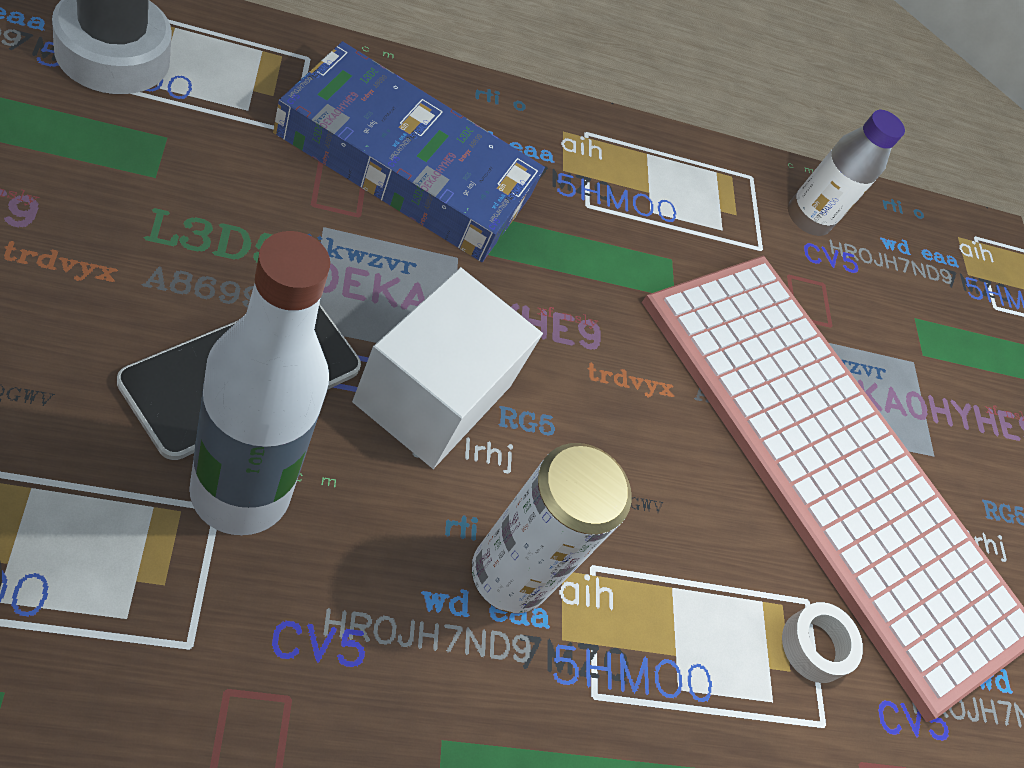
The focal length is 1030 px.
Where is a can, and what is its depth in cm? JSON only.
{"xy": [551, 527], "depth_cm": 54.0}
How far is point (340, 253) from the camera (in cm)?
74.0
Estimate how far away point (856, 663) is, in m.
0.677
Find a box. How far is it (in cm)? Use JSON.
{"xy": [444, 366], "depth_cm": 63.2}
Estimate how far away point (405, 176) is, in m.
0.749
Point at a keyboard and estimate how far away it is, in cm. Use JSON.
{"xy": [845, 482], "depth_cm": 75.6}
